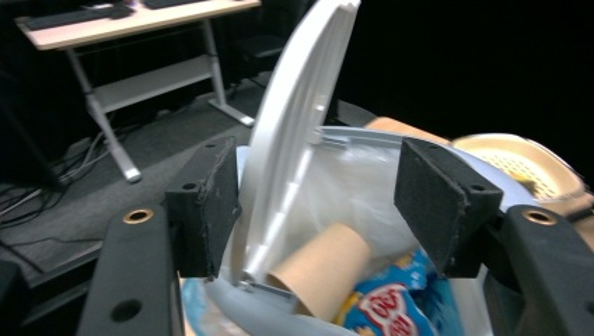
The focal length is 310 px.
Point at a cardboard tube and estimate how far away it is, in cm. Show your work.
Pixel: (325, 269)
Opposite edges: (307, 244), (347, 294)
Size in the image = √((347 − 307)² + (294 − 244)²) = 64 px
Physical size ≈ 5.6 cm
Distance = focal length × physical size / size in the image = 310 × 5.6 / 64 = 27.1 cm
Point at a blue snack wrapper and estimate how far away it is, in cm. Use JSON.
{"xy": [381, 300], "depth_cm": 26.0}
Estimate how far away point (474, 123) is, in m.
1.015
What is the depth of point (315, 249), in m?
0.275
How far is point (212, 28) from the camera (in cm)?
210.9
